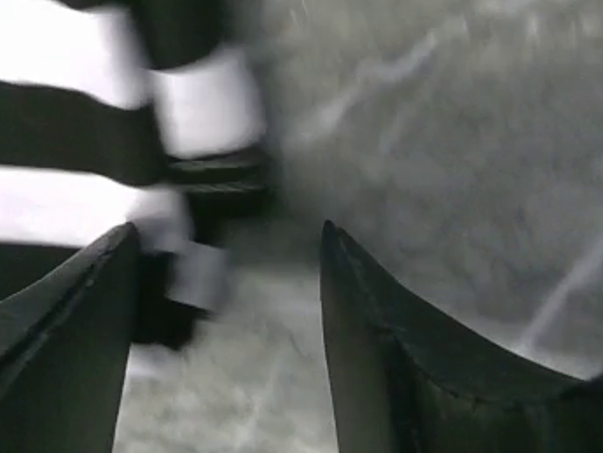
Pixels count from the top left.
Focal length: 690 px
Q1. Of point (336, 266) and point (74, 219), which is a longer way from the camera?
A1. point (74, 219)

Q2. Of point (103, 352) and point (177, 168), which is a longer way from the camera?
A2. point (177, 168)

Q3. What is the distance between the camera and point (558, 142)?
A3. about 13.1cm

Q4. Along the viewing direction, how far away is point (84, 133)?
A4. about 14.0cm

Q5. how far away is point (329, 282) from the camera in this shot
A5. about 13.4cm

Q6. What's the as-the-crow-flies distance from point (558, 142) to point (84, 133)?
A6. about 9.4cm

